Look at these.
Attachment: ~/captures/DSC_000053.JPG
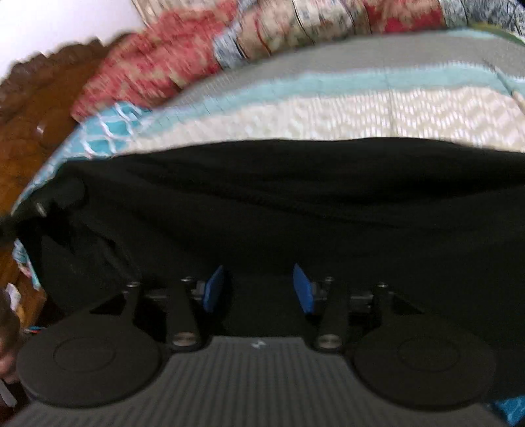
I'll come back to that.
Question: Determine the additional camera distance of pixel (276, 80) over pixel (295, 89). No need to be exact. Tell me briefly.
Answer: 60 mm behind.

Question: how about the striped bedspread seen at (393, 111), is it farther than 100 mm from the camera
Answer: yes

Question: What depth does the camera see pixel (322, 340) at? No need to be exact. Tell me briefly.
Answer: Roughly 57 mm.

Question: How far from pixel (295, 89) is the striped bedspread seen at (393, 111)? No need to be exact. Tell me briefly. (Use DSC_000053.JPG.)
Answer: Approximately 192 mm.

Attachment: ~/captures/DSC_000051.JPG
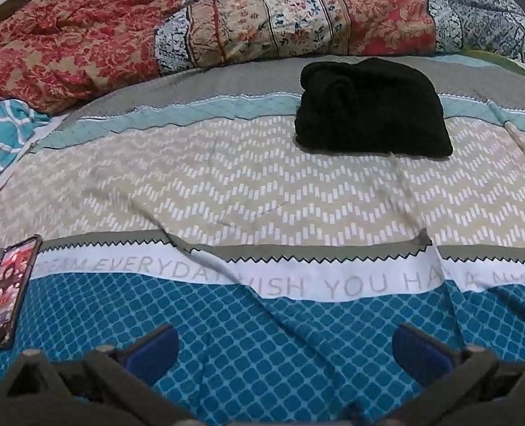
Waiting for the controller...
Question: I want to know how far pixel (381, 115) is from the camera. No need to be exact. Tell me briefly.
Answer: 381 mm.

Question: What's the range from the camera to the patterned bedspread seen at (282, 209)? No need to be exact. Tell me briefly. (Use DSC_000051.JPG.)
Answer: Somewhere near 345 mm.

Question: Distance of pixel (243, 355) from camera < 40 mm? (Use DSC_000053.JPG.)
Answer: no

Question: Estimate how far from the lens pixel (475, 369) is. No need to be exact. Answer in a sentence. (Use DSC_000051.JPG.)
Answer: That's 70 mm.

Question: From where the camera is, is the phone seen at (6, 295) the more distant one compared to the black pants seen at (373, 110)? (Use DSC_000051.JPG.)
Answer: no

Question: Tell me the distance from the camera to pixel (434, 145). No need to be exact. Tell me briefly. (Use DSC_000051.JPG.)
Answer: Approximately 372 mm.

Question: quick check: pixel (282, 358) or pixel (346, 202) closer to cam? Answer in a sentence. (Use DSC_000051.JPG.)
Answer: That's pixel (282, 358).

